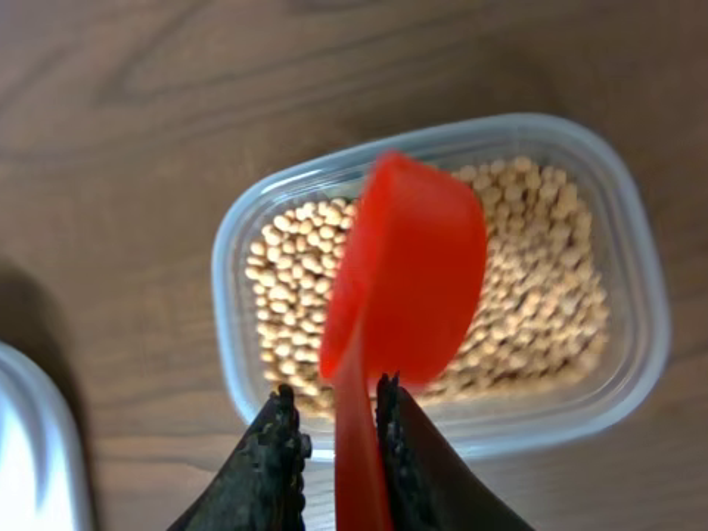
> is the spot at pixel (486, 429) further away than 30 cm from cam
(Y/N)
N
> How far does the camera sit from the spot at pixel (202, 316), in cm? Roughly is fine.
27 cm
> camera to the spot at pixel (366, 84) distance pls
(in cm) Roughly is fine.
26 cm
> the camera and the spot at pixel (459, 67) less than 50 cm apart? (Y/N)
Y
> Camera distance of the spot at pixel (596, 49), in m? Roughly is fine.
0.24 m
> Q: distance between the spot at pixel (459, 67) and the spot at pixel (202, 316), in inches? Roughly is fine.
8 in
